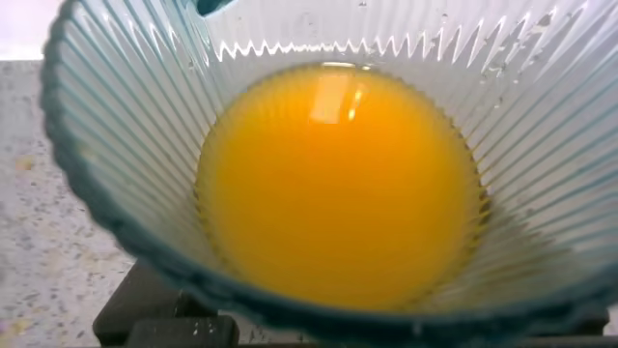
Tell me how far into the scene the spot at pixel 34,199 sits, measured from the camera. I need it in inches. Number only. 7.2
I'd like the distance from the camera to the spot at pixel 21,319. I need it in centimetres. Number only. 15.0
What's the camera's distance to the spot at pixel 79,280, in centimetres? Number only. 15.8
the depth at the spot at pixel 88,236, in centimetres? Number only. 17.0
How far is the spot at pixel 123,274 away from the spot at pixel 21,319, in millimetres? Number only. 49
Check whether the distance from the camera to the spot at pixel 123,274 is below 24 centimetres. yes
